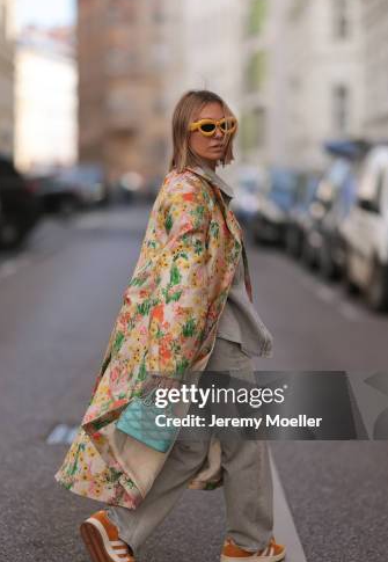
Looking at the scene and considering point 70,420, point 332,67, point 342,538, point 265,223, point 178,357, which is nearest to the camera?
point 178,357

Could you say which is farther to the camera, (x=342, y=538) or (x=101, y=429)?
(x=342, y=538)

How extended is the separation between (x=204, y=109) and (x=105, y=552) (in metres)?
1.52

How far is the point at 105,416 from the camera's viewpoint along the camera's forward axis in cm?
496

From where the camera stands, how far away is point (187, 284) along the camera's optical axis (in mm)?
4863

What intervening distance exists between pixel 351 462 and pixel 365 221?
10.8m

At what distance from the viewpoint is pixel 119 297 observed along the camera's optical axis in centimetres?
1909

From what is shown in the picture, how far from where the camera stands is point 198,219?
4.92 meters

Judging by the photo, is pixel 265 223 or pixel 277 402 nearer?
pixel 277 402

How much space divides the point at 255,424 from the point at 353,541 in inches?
46.7

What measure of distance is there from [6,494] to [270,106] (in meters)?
72.1

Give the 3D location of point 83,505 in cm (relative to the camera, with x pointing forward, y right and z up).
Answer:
(650, -48, -97)

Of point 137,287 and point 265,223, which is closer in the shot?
point 137,287

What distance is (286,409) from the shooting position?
4855mm

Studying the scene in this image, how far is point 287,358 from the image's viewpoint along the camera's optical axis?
12251 mm

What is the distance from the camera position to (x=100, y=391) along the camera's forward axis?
5021mm

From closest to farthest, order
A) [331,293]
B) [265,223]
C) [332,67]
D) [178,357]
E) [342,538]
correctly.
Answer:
[178,357], [342,538], [331,293], [265,223], [332,67]

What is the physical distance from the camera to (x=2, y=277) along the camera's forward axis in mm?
22628

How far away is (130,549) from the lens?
5120 mm

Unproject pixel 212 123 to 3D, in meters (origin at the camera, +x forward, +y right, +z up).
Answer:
(5.06, 0.06, 0.53)

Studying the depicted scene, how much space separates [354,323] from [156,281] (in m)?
11.1

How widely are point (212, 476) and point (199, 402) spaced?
0.38 m

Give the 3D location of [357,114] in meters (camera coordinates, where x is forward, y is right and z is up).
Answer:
(55.68, 6.03, 6.16)
